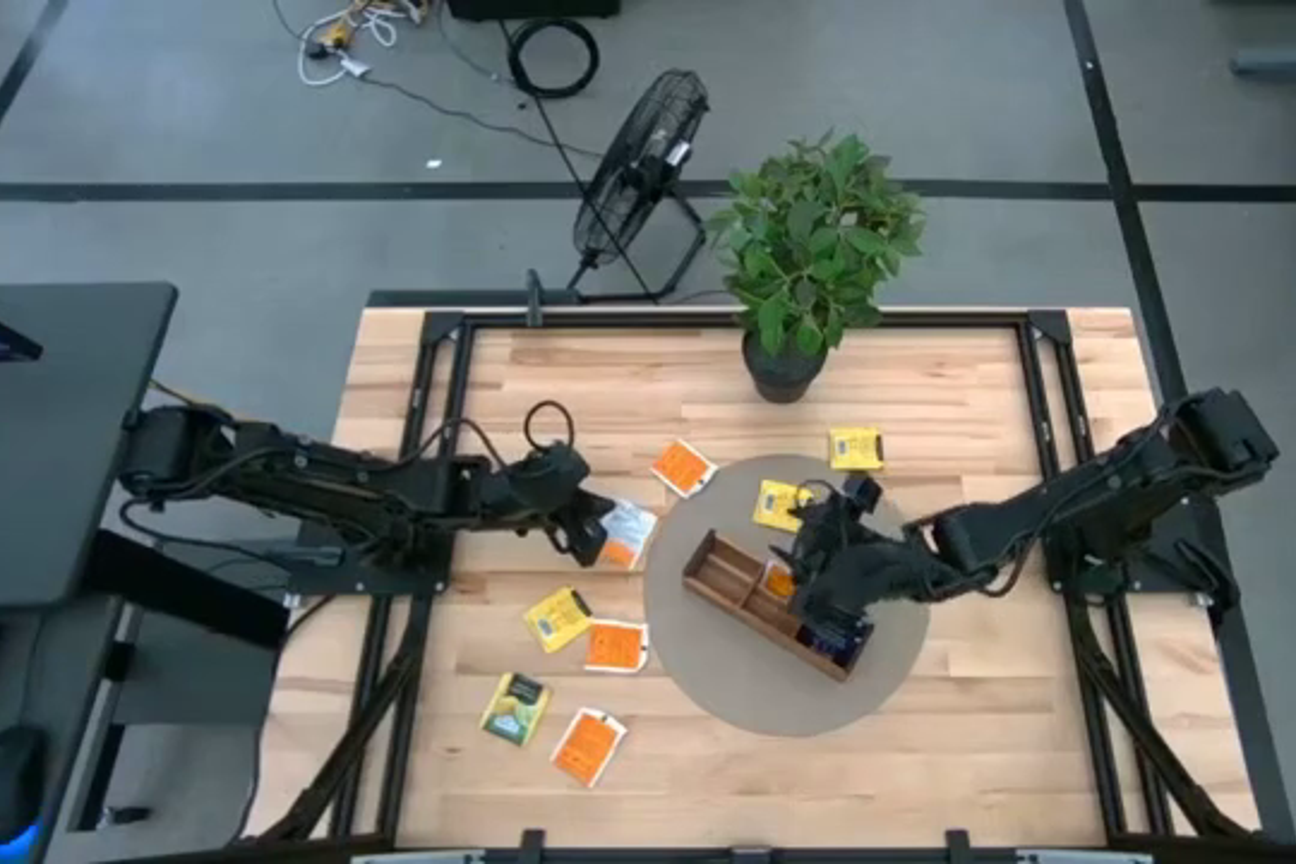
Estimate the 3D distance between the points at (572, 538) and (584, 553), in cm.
2.8
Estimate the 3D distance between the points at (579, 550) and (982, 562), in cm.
46.5
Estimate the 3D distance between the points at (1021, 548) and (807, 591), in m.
0.227
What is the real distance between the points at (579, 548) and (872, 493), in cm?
35.4
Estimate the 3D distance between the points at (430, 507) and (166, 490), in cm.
23.1
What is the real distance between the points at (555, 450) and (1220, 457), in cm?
70.2
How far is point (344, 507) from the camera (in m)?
0.863
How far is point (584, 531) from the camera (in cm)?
91.5
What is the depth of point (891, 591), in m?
0.723
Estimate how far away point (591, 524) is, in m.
0.920
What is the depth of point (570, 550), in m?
0.932
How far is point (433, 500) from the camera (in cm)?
82.5
